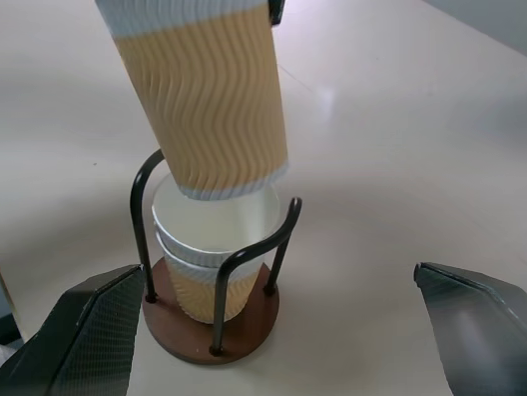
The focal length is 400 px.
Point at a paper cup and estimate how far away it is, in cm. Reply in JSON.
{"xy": [199, 57], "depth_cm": 13.5}
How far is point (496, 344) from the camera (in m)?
0.07
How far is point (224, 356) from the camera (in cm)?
27.7
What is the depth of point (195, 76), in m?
0.14
